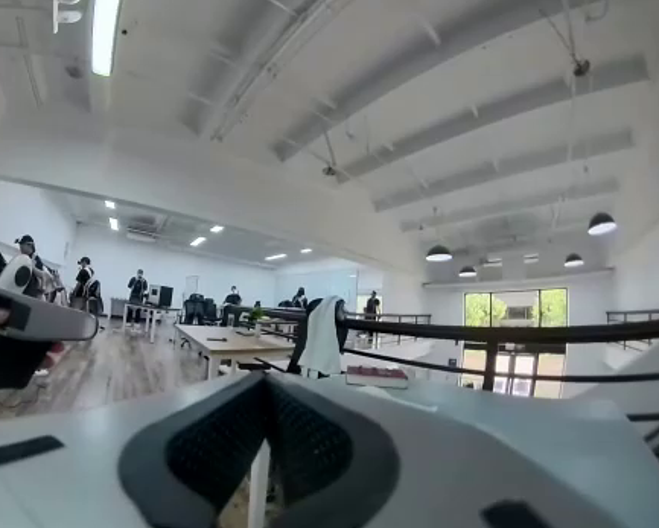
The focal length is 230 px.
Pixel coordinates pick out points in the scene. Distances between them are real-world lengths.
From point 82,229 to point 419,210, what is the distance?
888.8 centimetres

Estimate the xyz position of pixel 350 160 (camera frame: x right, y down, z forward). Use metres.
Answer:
(0.476, -2.034, 4.401)

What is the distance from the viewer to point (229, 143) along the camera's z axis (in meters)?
3.280

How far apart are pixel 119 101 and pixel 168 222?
3.549 meters

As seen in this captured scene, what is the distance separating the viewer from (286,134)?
135.06 inches

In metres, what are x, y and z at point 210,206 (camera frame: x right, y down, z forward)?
(-1.729, -0.876, 3.034)

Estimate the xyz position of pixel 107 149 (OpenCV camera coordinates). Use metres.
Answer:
(-2.887, -1.597, 1.973)

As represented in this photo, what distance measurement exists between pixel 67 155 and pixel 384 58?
4198 millimetres

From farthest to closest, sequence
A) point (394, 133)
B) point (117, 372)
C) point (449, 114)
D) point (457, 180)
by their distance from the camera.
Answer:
1. point (457, 180)
2. point (394, 133)
3. point (449, 114)
4. point (117, 372)

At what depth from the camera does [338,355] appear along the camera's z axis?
53.25 inches

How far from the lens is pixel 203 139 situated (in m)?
2.844

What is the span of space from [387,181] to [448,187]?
1345 mm

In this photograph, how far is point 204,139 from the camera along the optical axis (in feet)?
9.359

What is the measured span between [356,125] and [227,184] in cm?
229.2

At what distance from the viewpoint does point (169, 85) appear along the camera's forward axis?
194.7 centimetres

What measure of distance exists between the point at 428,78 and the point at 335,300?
3.109 metres

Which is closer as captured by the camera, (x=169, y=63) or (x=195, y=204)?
(x=169, y=63)

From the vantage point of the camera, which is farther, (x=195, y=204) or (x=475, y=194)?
(x=475, y=194)

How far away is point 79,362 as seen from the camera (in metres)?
1.872

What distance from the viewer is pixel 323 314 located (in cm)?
154.3

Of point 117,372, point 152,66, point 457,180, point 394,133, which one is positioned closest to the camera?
point 152,66

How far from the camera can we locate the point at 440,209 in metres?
5.787

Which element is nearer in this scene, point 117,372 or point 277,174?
point 117,372
